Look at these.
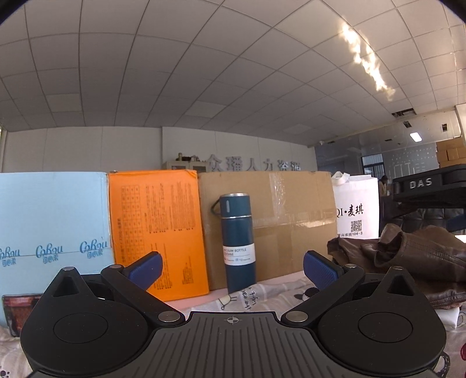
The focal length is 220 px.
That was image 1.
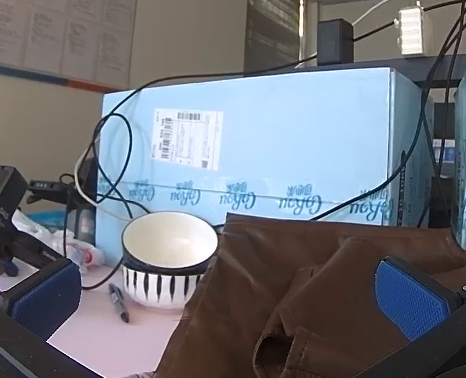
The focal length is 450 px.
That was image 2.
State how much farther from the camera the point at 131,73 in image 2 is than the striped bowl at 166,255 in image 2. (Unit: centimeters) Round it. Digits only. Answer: 197
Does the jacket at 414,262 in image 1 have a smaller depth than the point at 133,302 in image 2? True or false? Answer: true
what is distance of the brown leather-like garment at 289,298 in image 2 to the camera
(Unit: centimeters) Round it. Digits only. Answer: 28
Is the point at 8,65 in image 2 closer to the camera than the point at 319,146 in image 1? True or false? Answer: true
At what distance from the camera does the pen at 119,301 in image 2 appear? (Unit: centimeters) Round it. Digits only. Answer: 49
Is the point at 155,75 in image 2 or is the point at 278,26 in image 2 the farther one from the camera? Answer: point at 278,26 in image 2
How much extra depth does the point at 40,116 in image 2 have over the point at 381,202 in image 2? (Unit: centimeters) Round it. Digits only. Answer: 161
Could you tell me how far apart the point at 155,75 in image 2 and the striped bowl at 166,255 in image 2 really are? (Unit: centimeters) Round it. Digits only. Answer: 230
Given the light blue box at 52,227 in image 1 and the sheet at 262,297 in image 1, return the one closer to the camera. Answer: light blue box
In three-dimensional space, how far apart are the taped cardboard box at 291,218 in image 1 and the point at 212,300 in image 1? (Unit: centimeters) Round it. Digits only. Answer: 27
